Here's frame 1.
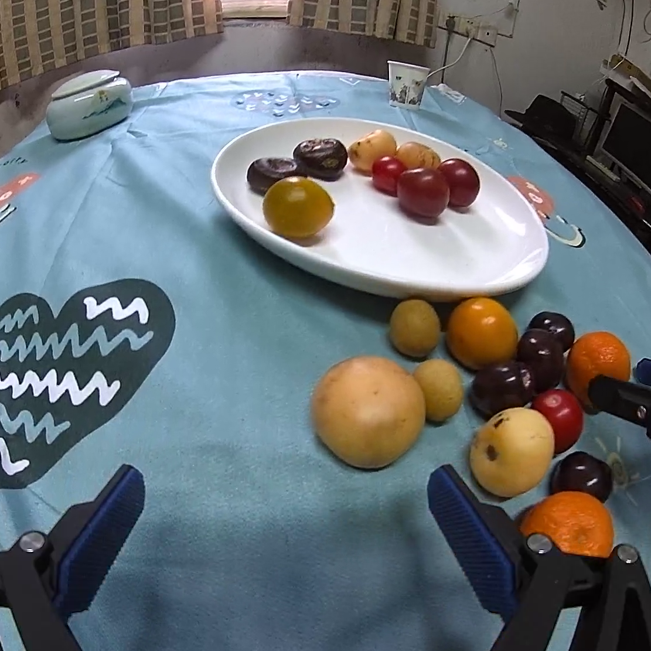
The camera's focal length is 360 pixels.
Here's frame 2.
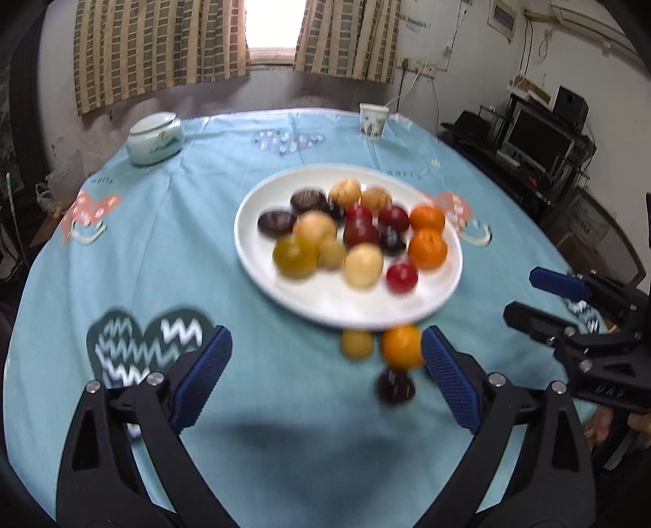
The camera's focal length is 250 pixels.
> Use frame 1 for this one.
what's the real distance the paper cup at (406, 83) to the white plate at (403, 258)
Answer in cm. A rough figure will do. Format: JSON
{"value_cm": 45}
